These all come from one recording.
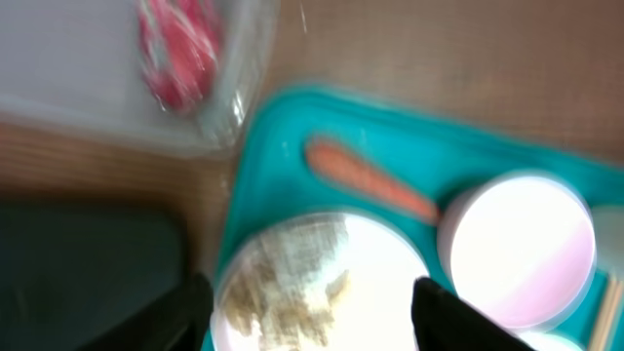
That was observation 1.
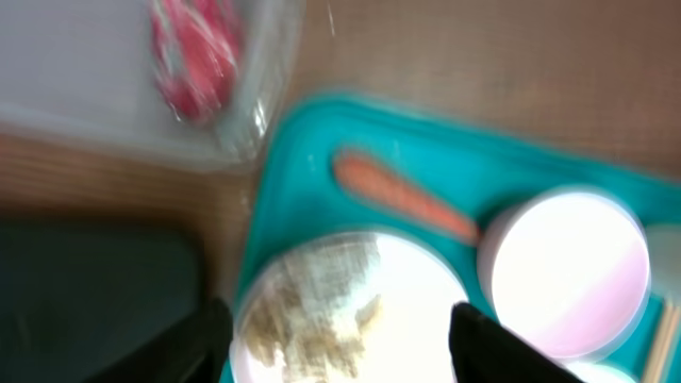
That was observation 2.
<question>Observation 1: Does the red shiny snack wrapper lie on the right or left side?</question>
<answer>Left</answer>
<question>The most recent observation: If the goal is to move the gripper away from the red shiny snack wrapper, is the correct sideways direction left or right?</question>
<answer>Right</answer>
